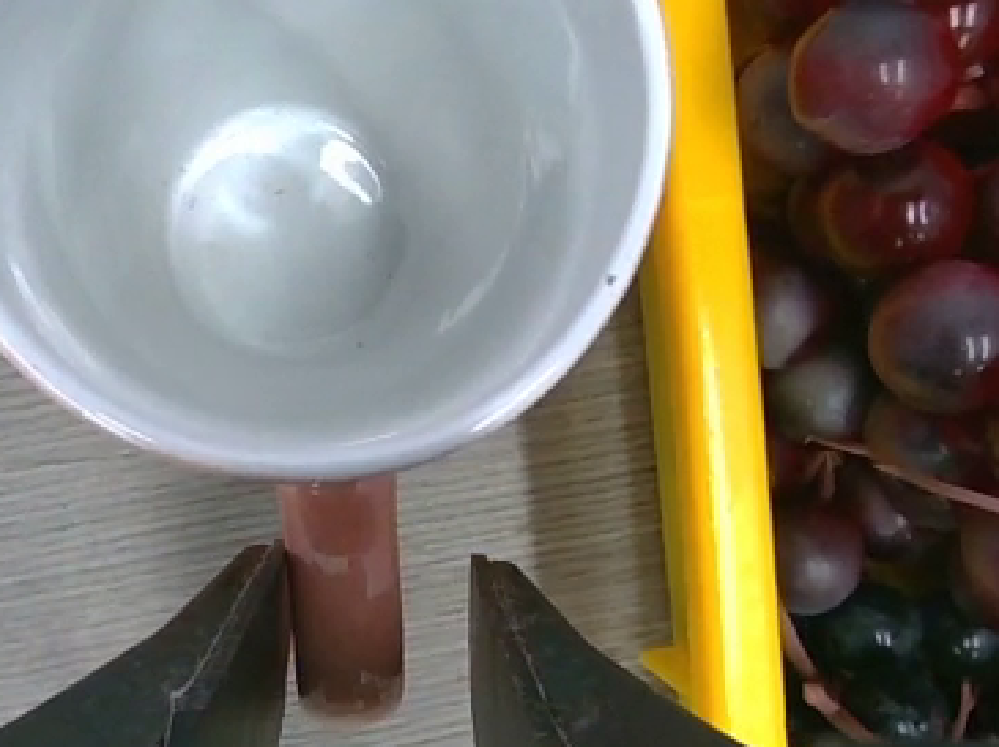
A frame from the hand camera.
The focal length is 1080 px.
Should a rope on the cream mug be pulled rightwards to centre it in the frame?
Yes
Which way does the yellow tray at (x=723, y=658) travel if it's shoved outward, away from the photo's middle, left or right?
Right
